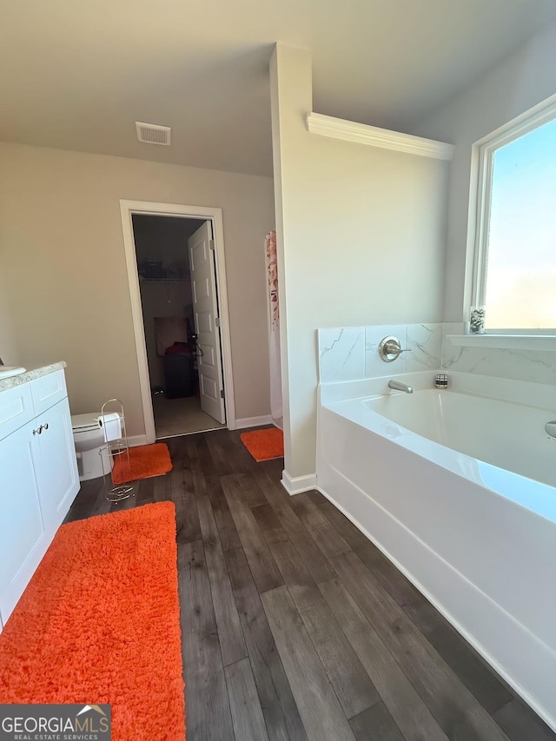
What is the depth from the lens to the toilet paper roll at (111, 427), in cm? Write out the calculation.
Edges: (110, 413), (110, 442)
Actual size across the line of sight ≈ 19.8 cm
Apparent size = 442 - 413 = 29 px
Focal length ≈ 290 px
Distance = focal length · actual size / apparent size = 290 · 19.8 / 29 = 198.0 cm
